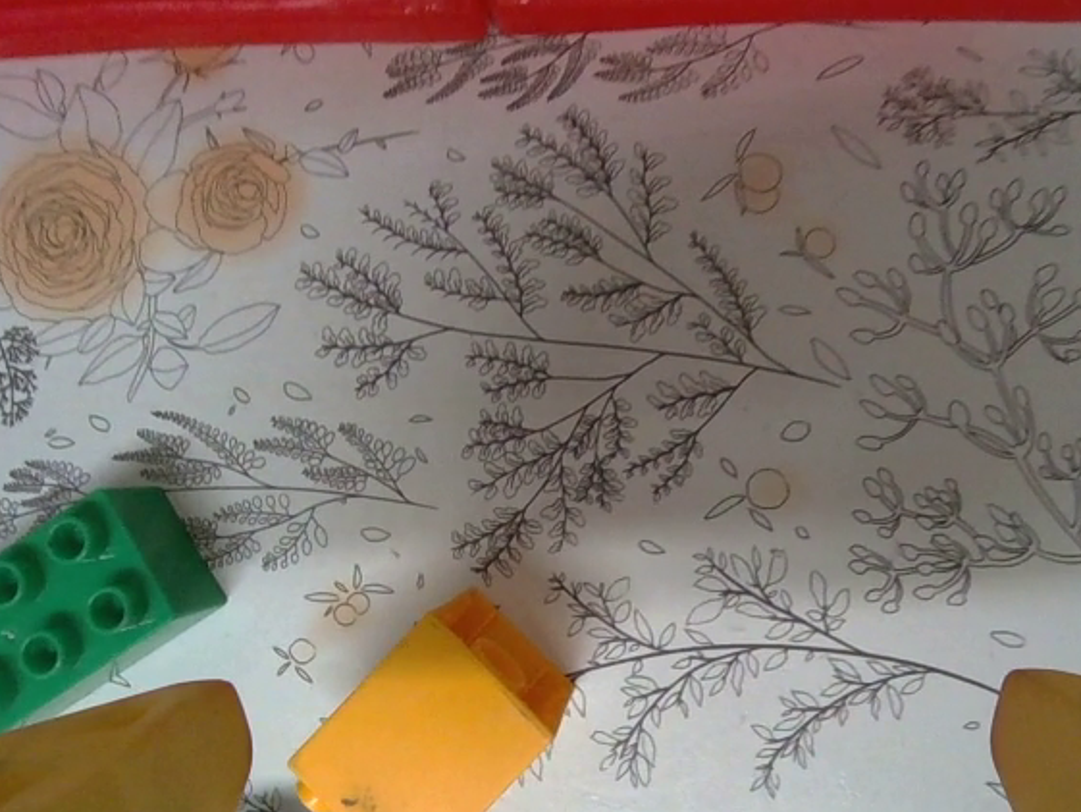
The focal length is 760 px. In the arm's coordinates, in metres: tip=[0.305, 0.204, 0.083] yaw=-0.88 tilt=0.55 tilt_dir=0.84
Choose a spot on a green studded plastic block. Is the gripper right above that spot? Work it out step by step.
Green studded plastic block: pixel (76, 602)
Where the gripper would land: (647, 626)
Error right in the image ≈ -0.114 m
Error up in the image ≈ 0.008 m
Image right, in the arm's axes = (cos(yaw), sin(yaw)) = (cos(-0.88), sin(-0.88)) = (0.637, -0.771)
Image up, in the arm's axes = (-sin(yaw), cos(yaw)) = (0.771, 0.637)
Move = error right × image right + error up × image up = -0.114 × (0.637, -0.771) + 0.008 × (0.771, 0.637) = (-0.066, 0.093) m
New position = tip + move = (0.305, 0.204) + (-0.066, 0.093) = (0.239, 0.297) m
Distance to move = √((-0.066)² + 0.093²) = 0.114 m
Lined up (within 0.02 m)? 0.114 ≥ 0.02, so no
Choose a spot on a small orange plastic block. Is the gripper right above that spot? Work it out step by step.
Small orange plastic block: pixel (428, 755)
Where the gripper would land: (647, 626)
Error right in the image ≈ -0.037 m
Error up in the image ≈ -0.017 m
Image right, in the arm's axes = (cos(yaw), sin(yaw)) = (cos(-0.88), sin(-0.88)) = (0.637, -0.771)
Image up, in the arm's axes = (-sin(yaw), cos(yaw)) = (0.771, 0.637)
Move = error right × image right + error up × image up = -0.037 × (0.637, -0.771) + (-0.017) × (0.771, 0.637) = (-0.037, 0.018) m
New position = tip + move = (0.305, 0.204) + (-0.037, 0.018) = (0.268, 0.222) m
Distance to move = √((-0.037)² + 0.018²) = 0.041 m
Lined up (within 0.02 m)? 0.041 ≥ 0.02, so no
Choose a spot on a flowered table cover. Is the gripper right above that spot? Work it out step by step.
Flowered table cover: pixel (802, 215)
Where the gripper would land: (647, 626)
Error right in the image ≈ 0.037 m
Error up in the image ≈ 0.089 m
Image right, in the arm's axes = (cos(yaw), sin(yaw)) = (cos(-0.88), sin(-0.88)) = (0.637, -0.771)
Image up, in the arm's axes = (-sin(yaw), cos(yaw)) = (0.771, 0.637)
Move = error right × image right + error up × image up = 0.037 × (0.637, -0.771) + 0.089 × (0.771, 0.637) = (0.092, 0.028) m
New position = tip + move = (0.305, 0.204) + (0.092, 0.028) = (0.397, 0.232) m
Distance to move = √(0.092² + 0.028²) = 0.096 m
Lined up (within 0.02 m)? 0.096 ≥ 0.02, so no
